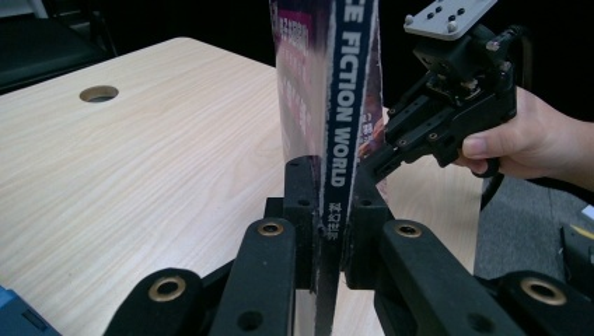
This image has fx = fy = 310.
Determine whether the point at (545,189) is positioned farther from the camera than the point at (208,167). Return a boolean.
True

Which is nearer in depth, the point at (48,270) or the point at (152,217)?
The point at (48,270)

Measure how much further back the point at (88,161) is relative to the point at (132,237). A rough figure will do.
6 centimetres

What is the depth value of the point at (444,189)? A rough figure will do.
37 centimetres

